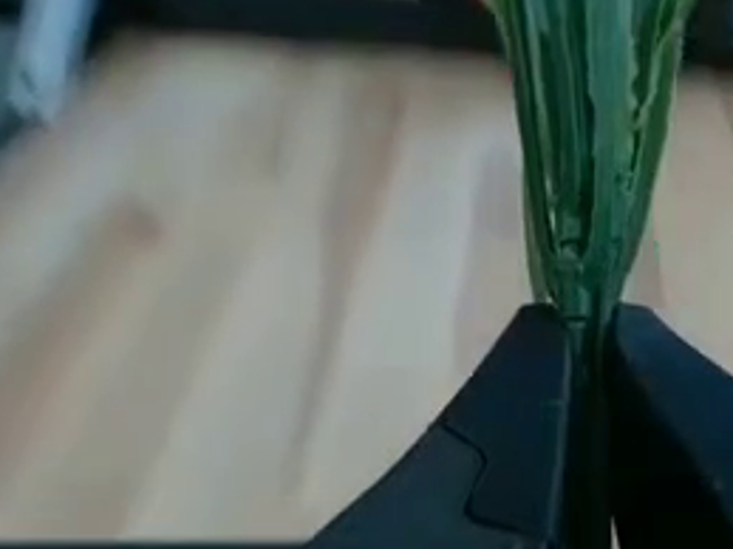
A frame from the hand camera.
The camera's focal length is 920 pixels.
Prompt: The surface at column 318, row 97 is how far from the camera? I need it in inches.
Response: Looks like 21.0 inches.

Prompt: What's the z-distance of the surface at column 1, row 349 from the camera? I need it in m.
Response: Roughly 0.368 meters.

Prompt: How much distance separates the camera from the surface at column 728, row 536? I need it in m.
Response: Looks like 0.062 meters.

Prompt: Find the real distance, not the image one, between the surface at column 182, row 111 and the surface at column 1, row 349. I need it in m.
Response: Looks like 0.196 meters.

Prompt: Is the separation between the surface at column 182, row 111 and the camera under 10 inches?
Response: no

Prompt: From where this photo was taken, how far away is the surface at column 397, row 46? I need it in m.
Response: Its depth is about 0.581 meters.

